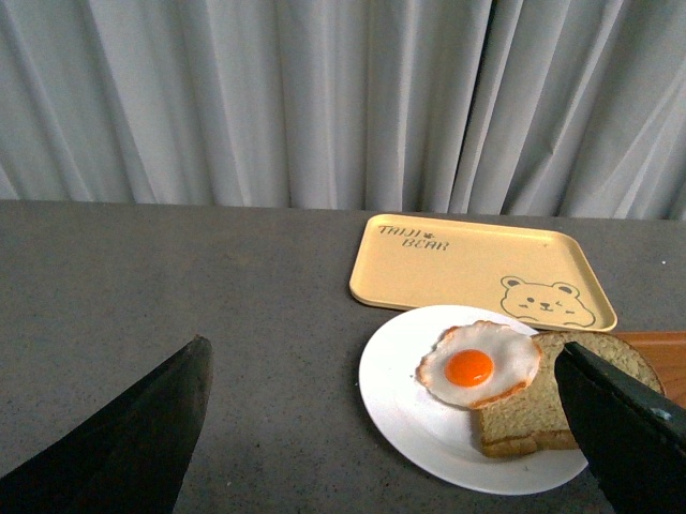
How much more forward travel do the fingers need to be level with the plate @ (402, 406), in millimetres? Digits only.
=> 183
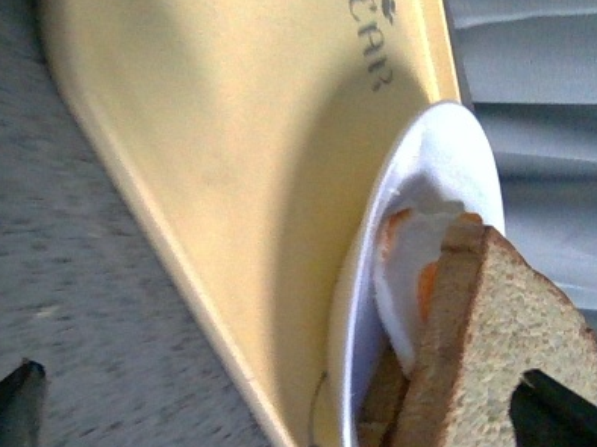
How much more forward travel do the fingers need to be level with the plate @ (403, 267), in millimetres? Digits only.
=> 137
